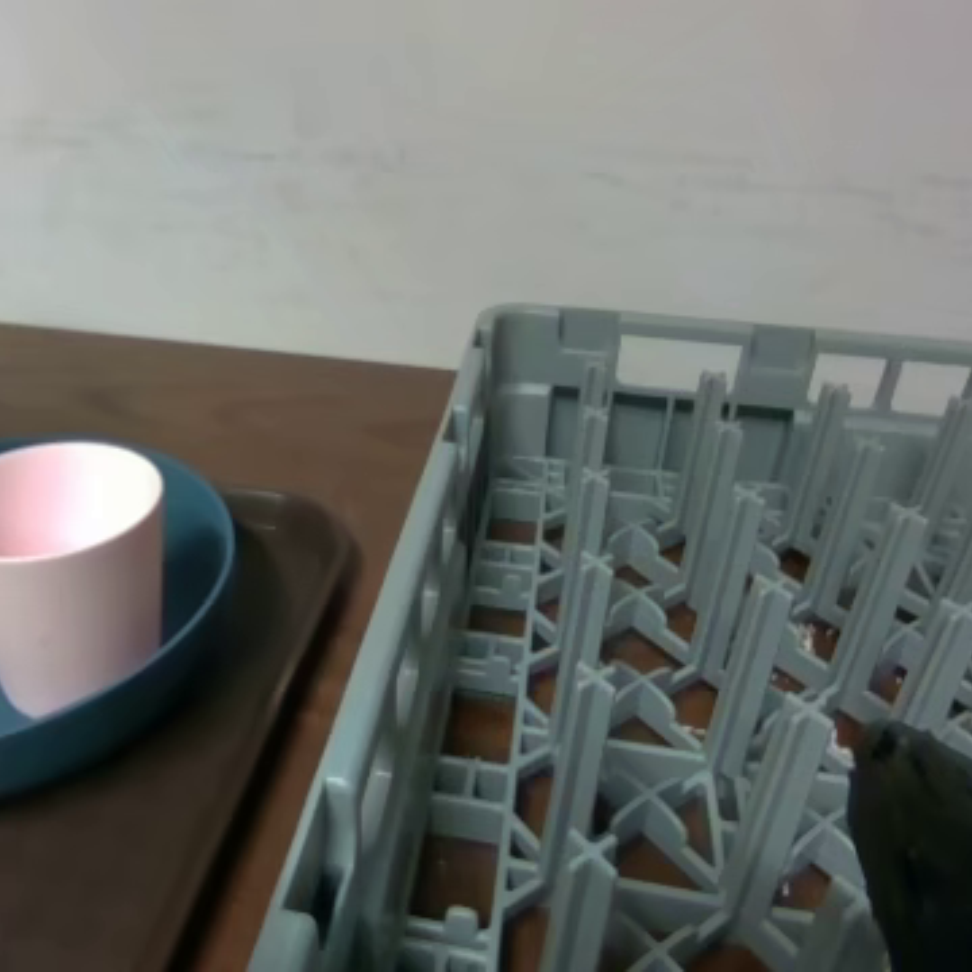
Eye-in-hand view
Q1. Sliding the pale-pink cup straight sideways out of the frame, which way is the longer trip, left or right?
A1. Right

Q2. Which of right or left would make the claim 'the pale-pink cup isn't on the gripper's ___' the truth, judging by the camera view?
A2. Right

